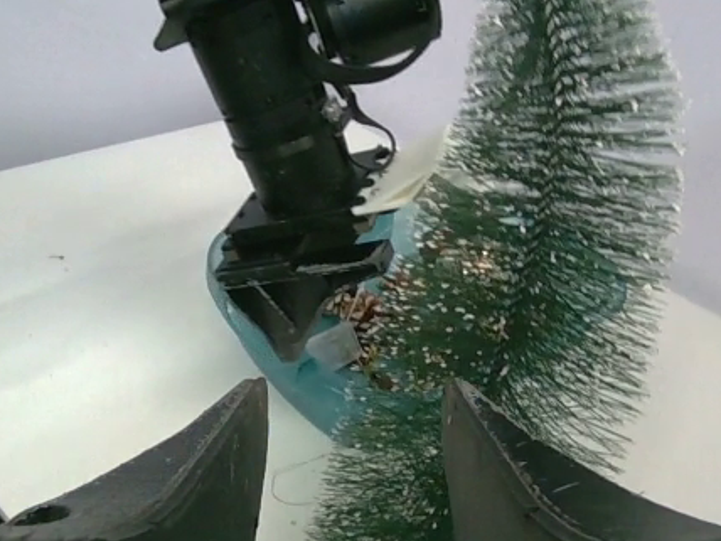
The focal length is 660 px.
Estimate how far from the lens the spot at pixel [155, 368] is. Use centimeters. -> That's 52.3 cm.
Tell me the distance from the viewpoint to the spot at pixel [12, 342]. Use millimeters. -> 515 mm.
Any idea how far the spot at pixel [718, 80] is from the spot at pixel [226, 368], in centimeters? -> Around 59.6 cm, point to point.
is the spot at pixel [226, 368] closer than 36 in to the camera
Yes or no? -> yes
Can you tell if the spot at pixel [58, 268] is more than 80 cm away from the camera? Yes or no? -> no
